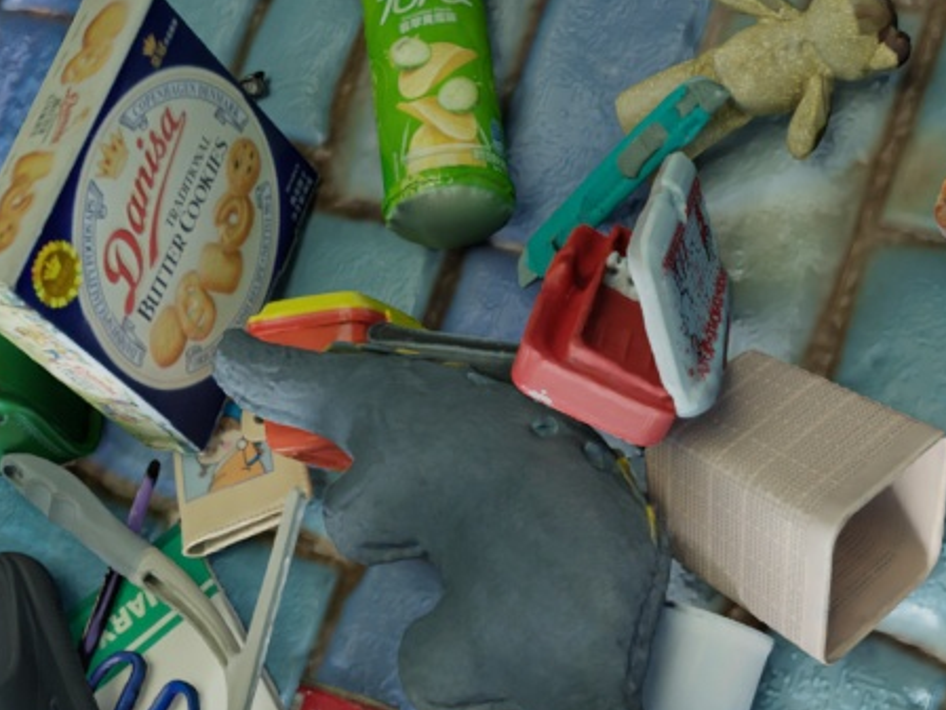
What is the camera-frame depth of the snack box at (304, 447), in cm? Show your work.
Edges: (336, 291), (336, 472)
Physical size across the view ≈ 9.4 cm
Size in pixels = 472 - 291 = 181 px
Focal length ≈ 1930 px
Depth = focal length × physical size / size in pixels = 1930 × 9.4 / 181 = 100.2 cm
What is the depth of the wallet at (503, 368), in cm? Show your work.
Edges: (379, 324), (663, 433)
Physical size across the view ≈ 15.0 cm
Size in pixels = √((663 - 379)² + (433 - 324)²) = 304 px
Depth = focal length × physical size / size in pixels = 1930 × 15.0 / 304 = 95.2 cm
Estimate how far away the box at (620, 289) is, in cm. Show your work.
Edges: (658, 169), (658, 444)
Physical size across the view ≈ 12.5 cm
Size in pixels = 444 - 169 = 275 px
Depth = focal length × physical size / size in pixels = 1930 × 12.5 / 275 = 87.7 cm
